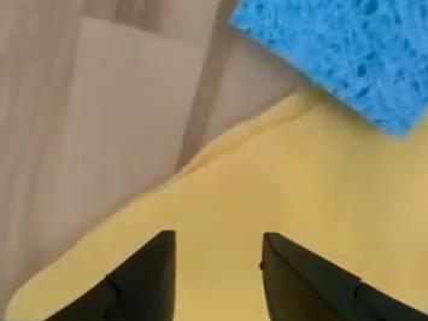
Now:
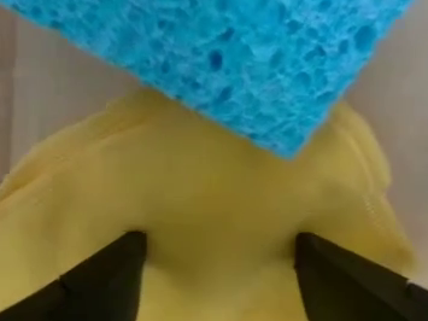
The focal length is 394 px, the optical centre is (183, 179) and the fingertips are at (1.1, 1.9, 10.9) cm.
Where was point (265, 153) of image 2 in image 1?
[383, 138]
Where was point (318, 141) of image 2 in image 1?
[421, 132]
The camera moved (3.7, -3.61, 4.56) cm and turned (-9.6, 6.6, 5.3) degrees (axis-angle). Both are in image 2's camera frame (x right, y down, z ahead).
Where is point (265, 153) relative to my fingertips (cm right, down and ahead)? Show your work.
Same point in image 1: (383, 138)
Lens distortion: small
Corrected for the turn = (383, 138) rotated by (9.6, -6.6, -5.3) degrees = (327, 57)
Shift in y = 57 - 153 = -96 px
Pixels from centre = 57 - 179 = -122 px
Depth = (focal length * move down - pixels from centre * move ahead) / shift = (394 * (-3.61) - (-122) * 4.56) / (-96) = (-1422.34 - (-556.32)) / (-96) = -866.02 / (-96) = 9.0 cm
Right of the camera = (x - centre x) * depth / focal length = (265 - 183) * 9.0 / 394 = 1.9 cm
Down from the camera = (y - centre y) * depth / focal length = (153 - 179) * 9.0 / 394 = -0.6 cm
From the fingertips = (right, down, depth) - fingertips = (1.9, -0.6, 9.0) - (1.1, 1.9, 10.9) = (0.8, -2.5, -1.9) cm
Between the fingers? no
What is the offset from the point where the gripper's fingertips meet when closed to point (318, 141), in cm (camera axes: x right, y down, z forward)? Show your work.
Same point in image 1: (421, 132)
Lens distortion: small
Corrected for the turn = (421, 132) rotated by (9.6, -6.6, -5.3) degrees = (362, 48)
Shift in y = 48 - 141 = -93 px
Pixels from centre = 48 - 179 = -131 px
Depth = (focal length * move down - pixels from centre * move ahead) / shift = (394 * (-3.61) - (-131) * 4.56) / (-93) = (-1422.34 - (-597.36)) / (-93) = -824.98 / (-93) = 8.9 cm
Right of the camera = (x - centre x) * depth / focal length = (318 - 183) * 8.9 / 394 = 3.0 cm
Down from the camera = (y - centre y) * depth / focal length = (141 - 179) * 8.9 / 394 = -0.9 cm
From the fingertips = (right, down, depth) - fingertips = (3.0, -0.9, 8.9) - (1.1, 1.9, 10.9) = (1.9, -2.8, -2.0) cm
Between the fingers? no
